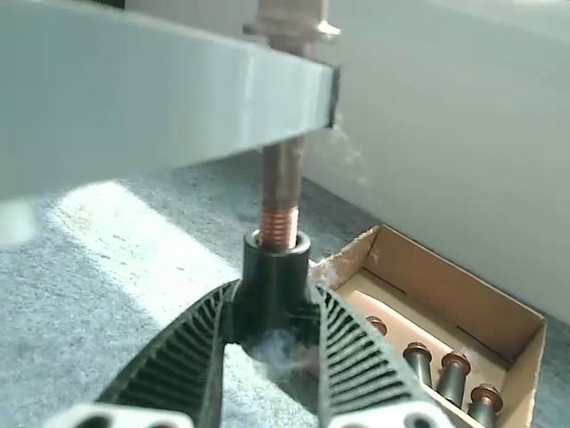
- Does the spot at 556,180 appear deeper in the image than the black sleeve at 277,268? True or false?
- true
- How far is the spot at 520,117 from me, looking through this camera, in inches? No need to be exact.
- The spot at 520,117 sits about 15 in away.
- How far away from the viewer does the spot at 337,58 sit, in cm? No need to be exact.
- Approximately 48 cm.
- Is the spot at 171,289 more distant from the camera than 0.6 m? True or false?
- false
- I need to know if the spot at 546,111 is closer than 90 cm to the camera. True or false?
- true
